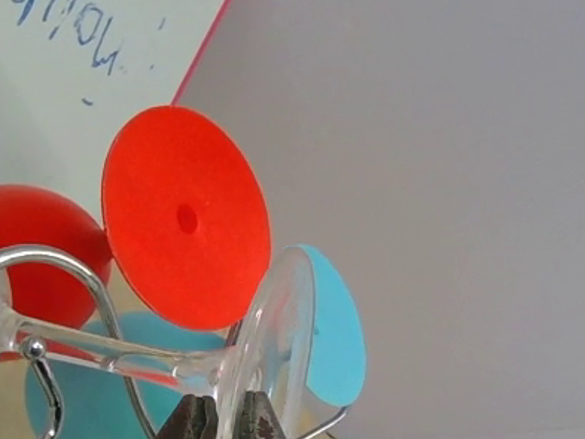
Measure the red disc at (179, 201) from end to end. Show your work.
Real size ≈ 7.2 cm
Opposite edges: (149, 109), (222, 328)
Size in the image = √((222 - 149)² + (328 - 109)²) = 231 px
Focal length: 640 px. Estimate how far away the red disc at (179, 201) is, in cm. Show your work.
Depth = focal length · real size / size in the image = 640 · 7.2 / 231 = 19.9 cm
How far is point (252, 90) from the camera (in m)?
0.60
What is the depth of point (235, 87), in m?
0.60
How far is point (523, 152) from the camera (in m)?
0.60
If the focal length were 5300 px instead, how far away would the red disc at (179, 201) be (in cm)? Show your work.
Depth = focal length · real size / size in the image = 5300 · 7.2 / 231 = 165.2 cm
